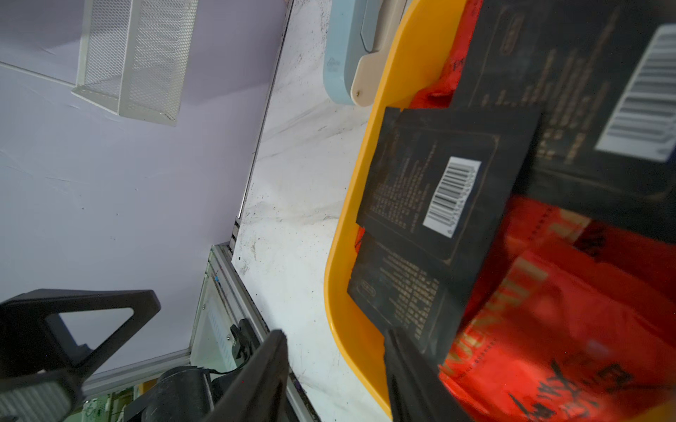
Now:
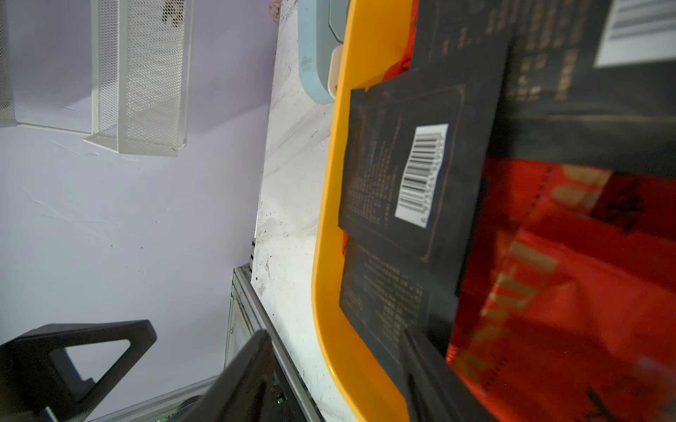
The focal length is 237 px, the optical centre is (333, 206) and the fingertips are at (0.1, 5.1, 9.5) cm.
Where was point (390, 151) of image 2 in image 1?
[423, 170]
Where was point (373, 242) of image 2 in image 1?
[395, 242]
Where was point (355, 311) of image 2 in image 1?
[366, 297]
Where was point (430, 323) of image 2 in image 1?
[442, 311]
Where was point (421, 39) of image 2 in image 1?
[464, 87]
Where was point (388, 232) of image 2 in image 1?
[413, 236]
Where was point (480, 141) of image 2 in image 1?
[507, 182]
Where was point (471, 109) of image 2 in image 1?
[503, 156]
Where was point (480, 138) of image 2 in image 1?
[507, 180]
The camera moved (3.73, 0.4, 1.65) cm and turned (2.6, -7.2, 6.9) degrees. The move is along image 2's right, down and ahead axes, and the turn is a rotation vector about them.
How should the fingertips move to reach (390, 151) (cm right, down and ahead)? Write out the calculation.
Same point in image 1: (423, 170)
Lens distortion: small
With the camera's turn undone = (423, 170) rotated by (-2.6, 7.2, -6.9) degrees = (453, 166)
Parallax in x = 453 - 390 = 63 px
Pixels from centre = 453 - 333 = 120 px
Depth = (focal length * move right - pixels from centre * move ahead) / parallax = (237 * 3.73 - 120 * 1.65) / 63 = (884.01 - 198) / 63 = 686.01 / 63 = 10.9 cm
Right of the camera = (x - centre x) * depth / focal length = (390 - 333) * 10.9 / 237 = 2.6 cm
Down from the camera = (y - centre y) * depth / focal length = (151 - 206) * 10.9 / 237 = -2.5 cm
From the fingertips = (right, down, depth) - fingertips = (2.6, -2.5, 10.9) - (0.1, 5.1, 9.5) = (2.5, -7.6, 1.4) cm
Would closing now pinch that exact spot? no
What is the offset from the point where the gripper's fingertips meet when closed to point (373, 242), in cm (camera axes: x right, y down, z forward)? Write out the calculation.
Same point in image 1: (395, 242)
Lens distortion: small
With the camera's turn undone = (395, 242) rotated by (-2.6, 7.2, -6.9) degrees = (433, 245)
Parallax in x = 433 - 373 = 60 px
Pixels from centre = 433 - 333 = 100 px
Depth = (focal length * move right - pixels from centre * move ahead) / parallax = (237 * 3.73 - 100 * 1.65) / 60 = (884.01 - 165) / 60 = 719.01 / 60 = 12.0 cm
Right of the camera = (x - centre x) * depth / focal length = (373 - 333) * 12.0 / 237 = 2.0 cm
Down from the camera = (y - centre y) * depth / focal length = (242 - 206) * 12.0 / 237 = 1.8 cm
From the fingertips = (right, down, depth) - fingertips = (2.0, 1.8, 12.0) - (0.1, 5.1, 9.5) = (1.9, -3.3, 2.5) cm
Would closing now pinch that exact spot? no
